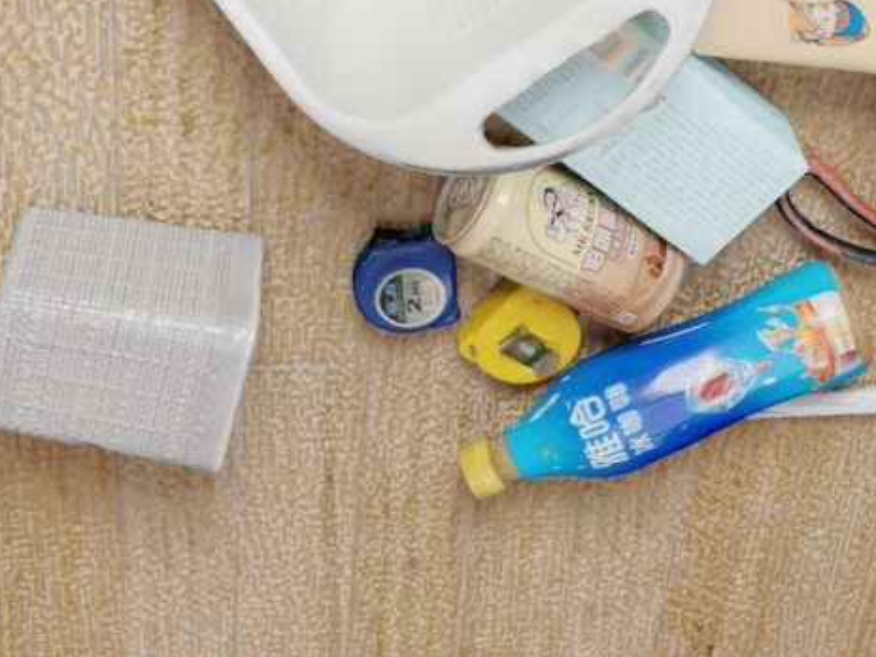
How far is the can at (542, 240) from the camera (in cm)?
84.8
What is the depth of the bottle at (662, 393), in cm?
90.4
